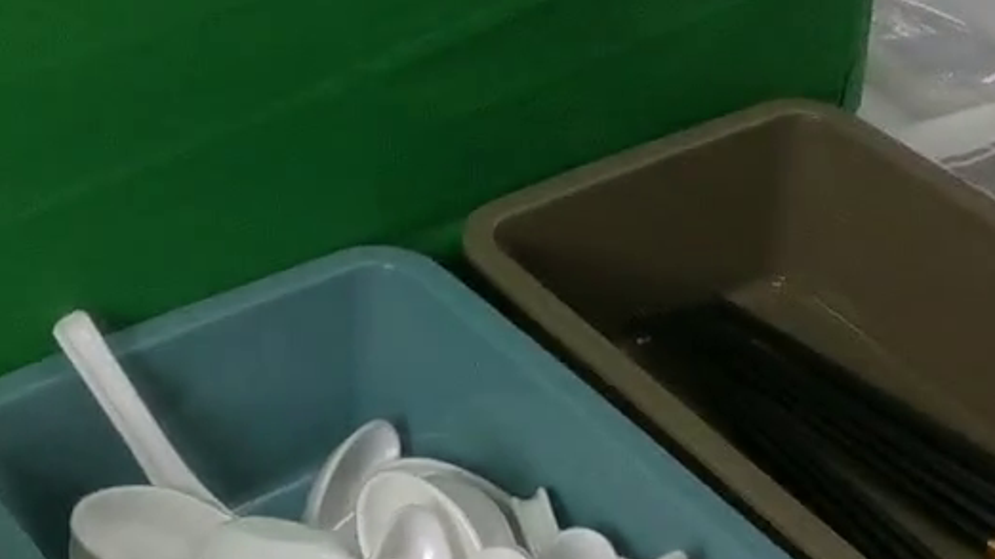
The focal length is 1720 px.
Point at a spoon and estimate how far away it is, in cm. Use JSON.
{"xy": [81, 336], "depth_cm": 65.3}
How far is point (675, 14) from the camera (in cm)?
77.8
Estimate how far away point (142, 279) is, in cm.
66.8
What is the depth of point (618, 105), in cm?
78.8
